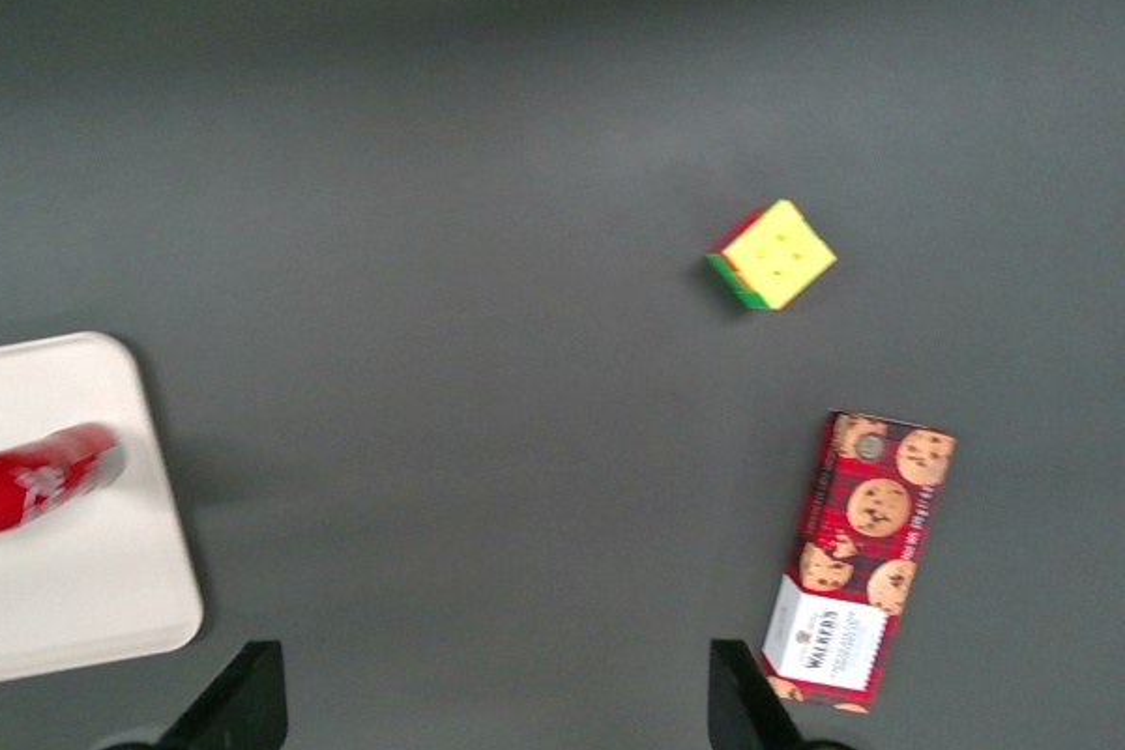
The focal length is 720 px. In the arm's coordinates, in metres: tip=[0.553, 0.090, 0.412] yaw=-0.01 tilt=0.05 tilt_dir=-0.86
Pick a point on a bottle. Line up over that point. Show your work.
Bottle: pixel (8, 489)
Spot straight below the gripper: (508, 386)
Offset right in the image ≈ -0.315 m
Offset up in the image ≈ -0.042 m
Image right, in the arm's axes = (cos(yaw), sin(yaw)) = (cos(-0.01), sin(-0.01)) = (1.000, -0.010)
Image up, in the arm's axes = (-sin(yaw), cos(yaw)) = (0.010, 1.000)
Move = offset right × image right + offset up × image up = -0.315 × (1.000, -0.010) + (-0.042) × (0.010, 1.000) = (-0.315, -0.039) m
Goal = tip + move = (0.553, 0.090) + (-0.315, -0.039) = (0.238, 0.051) m
Length of the move = √((-0.315)² + (-0.039)²) = 0.317 m
Lined up before the move (within 0.02 m)? 0.317 ≥ 0.02, so no
